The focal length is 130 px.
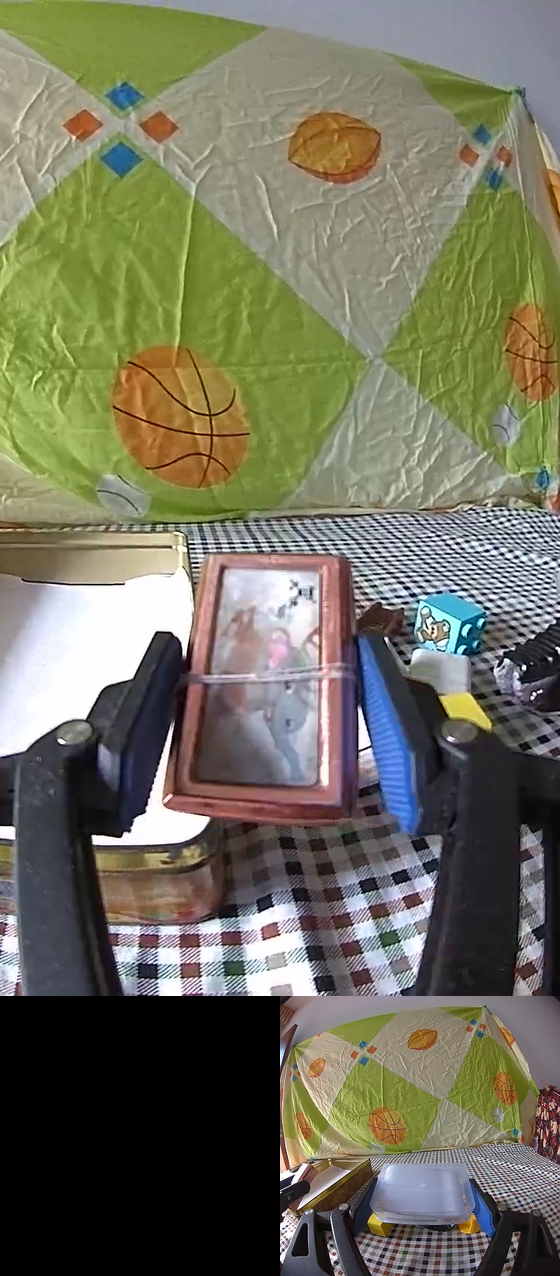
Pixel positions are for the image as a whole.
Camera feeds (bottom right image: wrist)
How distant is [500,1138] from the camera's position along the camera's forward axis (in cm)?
51.9

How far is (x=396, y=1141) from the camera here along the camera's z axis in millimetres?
541

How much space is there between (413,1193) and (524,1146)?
21.45 inches

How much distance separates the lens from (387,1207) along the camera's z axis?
8.4cm

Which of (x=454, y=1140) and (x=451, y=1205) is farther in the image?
(x=454, y=1140)

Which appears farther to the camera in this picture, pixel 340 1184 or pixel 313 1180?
pixel 313 1180

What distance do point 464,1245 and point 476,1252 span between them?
0.020 m

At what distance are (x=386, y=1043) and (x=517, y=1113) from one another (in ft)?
2.209

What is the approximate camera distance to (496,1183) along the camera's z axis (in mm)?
248

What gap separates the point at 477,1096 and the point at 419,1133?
29.3cm

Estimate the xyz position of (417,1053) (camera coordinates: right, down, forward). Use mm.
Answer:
(-13, -351, 485)

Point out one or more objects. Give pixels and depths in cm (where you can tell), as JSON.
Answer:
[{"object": "yellow block", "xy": [378, 1226], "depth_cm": 14.0}, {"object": "clear plastic container", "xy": [422, 1189]}]

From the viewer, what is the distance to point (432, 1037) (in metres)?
0.472

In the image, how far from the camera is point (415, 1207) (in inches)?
3.27

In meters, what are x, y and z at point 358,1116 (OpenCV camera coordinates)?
(-0.263, -0.088, 0.523)

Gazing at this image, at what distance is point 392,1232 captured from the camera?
15.3 centimetres

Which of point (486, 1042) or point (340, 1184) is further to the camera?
point (486, 1042)

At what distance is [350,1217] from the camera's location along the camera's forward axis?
0.201ft
